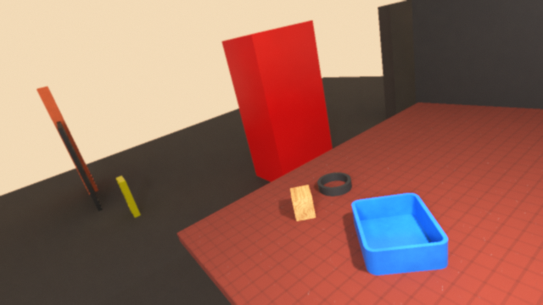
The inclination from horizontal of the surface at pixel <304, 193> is 2°.
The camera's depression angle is 21°.
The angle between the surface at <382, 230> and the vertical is 90°.
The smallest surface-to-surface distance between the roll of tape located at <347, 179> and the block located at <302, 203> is 0.054 meters.
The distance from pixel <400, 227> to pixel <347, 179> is 0.232 meters.
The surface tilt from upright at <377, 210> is 0°.
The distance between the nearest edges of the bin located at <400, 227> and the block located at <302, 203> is 0.097 meters.
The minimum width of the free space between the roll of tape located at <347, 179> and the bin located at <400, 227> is 0.122 meters.
